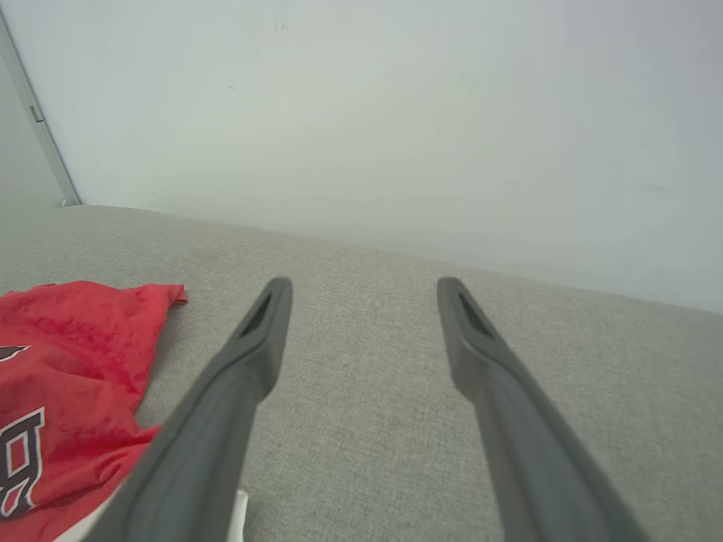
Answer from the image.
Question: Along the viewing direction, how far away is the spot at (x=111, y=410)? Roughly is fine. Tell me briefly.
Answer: Looks like 22 centimeters.

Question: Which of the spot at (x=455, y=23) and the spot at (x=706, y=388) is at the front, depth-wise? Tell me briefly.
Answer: the spot at (x=706, y=388)

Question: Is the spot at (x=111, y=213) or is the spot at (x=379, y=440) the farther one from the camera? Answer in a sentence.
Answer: My answer is the spot at (x=111, y=213).

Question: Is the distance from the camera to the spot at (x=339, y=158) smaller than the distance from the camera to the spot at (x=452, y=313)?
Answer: No

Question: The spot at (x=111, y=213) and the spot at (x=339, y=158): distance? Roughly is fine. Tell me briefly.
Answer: ~38 centimeters

